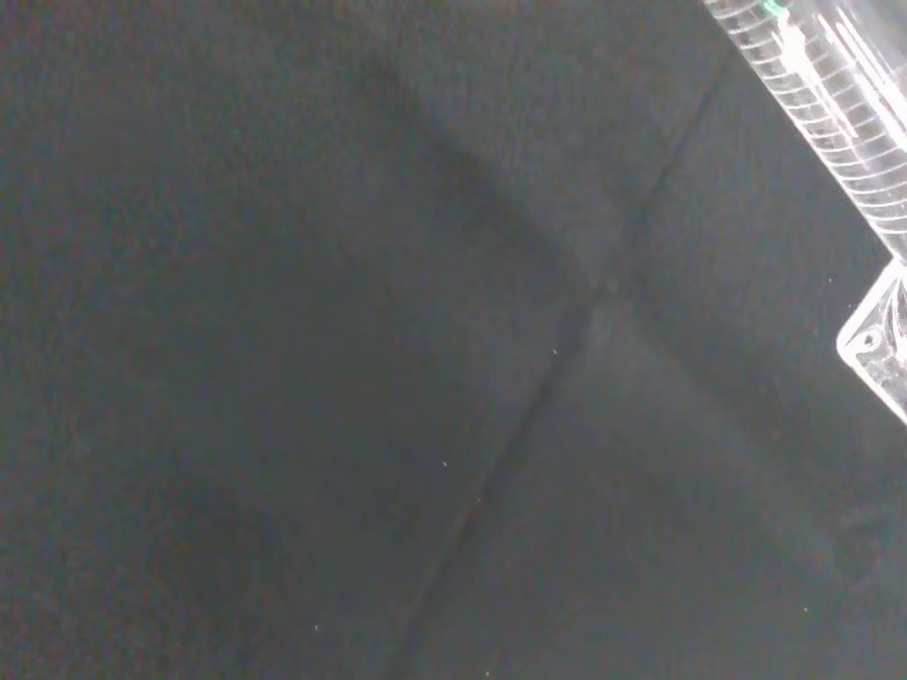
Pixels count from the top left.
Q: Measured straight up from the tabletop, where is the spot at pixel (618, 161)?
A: 0 millimeters
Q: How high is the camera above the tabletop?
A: 250 millimeters
